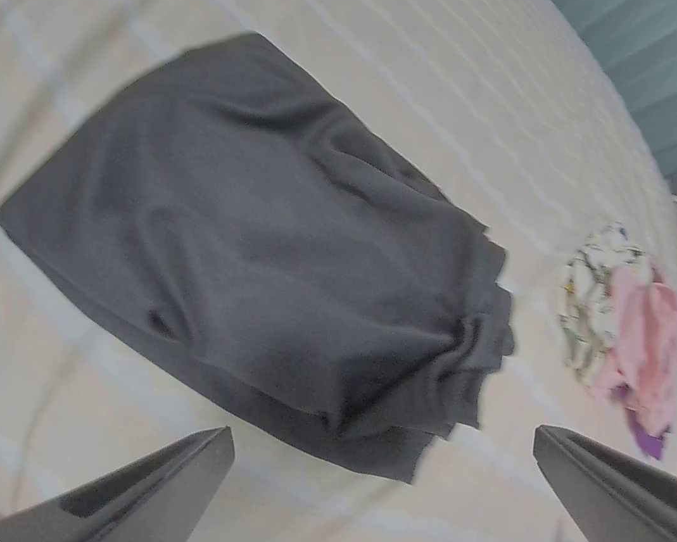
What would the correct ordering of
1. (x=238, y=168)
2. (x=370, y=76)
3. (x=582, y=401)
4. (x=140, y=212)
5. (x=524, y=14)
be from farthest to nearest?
(x=524, y=14) → (x=582, y=401) → (x=370, y=76) → (x=238, y=168) → (x=140, y=212)

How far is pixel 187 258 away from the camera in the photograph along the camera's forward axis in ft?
0.56

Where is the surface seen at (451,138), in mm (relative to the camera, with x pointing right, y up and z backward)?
(111, 133, -301)

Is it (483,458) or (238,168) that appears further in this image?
(483,458)

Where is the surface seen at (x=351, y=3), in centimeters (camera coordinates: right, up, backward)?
(0.6, 28.2, -28.8)

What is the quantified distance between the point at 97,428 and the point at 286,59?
0.27 meters

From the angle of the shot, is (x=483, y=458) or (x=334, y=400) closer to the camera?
(x=334, y=400)

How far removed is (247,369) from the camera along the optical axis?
0.567ft

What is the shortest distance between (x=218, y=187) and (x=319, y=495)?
0.19 metres

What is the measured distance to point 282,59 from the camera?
21.9cm

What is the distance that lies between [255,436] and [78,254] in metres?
0.14

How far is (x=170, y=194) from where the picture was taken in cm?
17.2

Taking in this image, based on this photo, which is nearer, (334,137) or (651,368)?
(334,137)

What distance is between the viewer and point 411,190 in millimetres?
216

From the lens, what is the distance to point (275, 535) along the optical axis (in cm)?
16.1

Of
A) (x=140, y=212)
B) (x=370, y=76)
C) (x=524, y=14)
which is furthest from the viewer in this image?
(x=524, y=14)

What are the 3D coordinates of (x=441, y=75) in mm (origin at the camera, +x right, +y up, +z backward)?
(110, 219, -321)

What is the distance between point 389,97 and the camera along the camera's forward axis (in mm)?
277

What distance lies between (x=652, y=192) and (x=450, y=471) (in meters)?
0.99

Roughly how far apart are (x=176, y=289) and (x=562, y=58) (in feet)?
2.81

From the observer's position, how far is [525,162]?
1.163ft

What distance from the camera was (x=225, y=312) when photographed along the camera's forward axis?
0.567 ft

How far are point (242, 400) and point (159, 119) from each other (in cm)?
16.8
